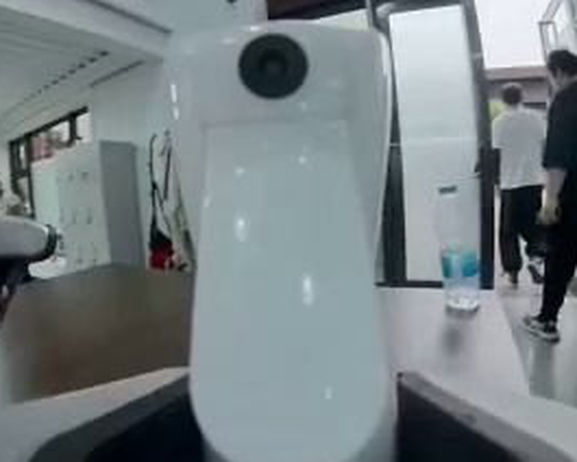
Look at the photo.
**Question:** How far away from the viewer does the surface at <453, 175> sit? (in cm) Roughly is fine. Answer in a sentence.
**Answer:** From the viewpoint of this photo, the surface at <453, 175> is 222 centimeters away.

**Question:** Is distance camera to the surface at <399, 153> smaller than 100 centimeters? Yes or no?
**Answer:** no

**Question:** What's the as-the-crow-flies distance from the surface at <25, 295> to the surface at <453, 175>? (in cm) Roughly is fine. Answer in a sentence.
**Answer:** The vector from the surface at <25, 295> to the surface at <453, 175> has a length of 247 centimeters.

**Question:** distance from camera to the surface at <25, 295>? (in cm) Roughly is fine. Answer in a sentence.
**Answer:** In camera coordinates, the surface at <25, 295> has a depth of 73 centimeters.

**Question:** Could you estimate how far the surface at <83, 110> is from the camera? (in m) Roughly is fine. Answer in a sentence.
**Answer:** From the lens, the surface at <83, 110> is about 3.77 meters away.

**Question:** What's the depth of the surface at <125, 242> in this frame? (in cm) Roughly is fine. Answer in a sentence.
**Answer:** The surface at <125, 242> has a depth from the camera of 312 centimeters.

